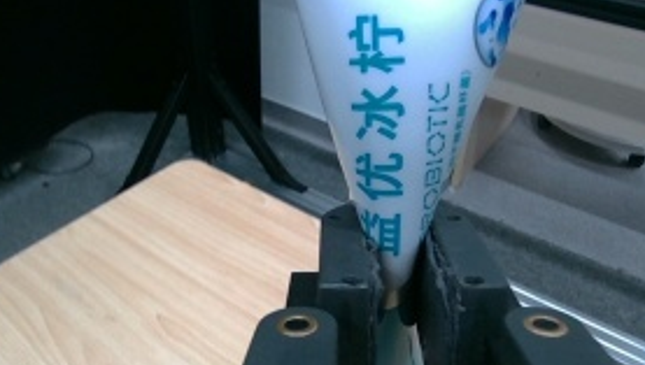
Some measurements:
The range from the camera to the surface at [364, 210] is 0.085 meters.
In this image, the depth of the white tube at [401, 87] is roughly 0.069 meters.
Of the pair the surface at [394, 19] and the surface at [98, 70], the one farther out is the surface at [98, 70].
Comparing how far the surface at [271, 273] and the surface at [108, 115] are from the camera, the farther is the surface at [108, 115].
Of the surface at [119, 89] and the surface at [508, 303], the lower depth value goes to the surface at [508, 303].
From the surface at [394, 19] to the white tube at [401, 87] it is 0.009 meters.
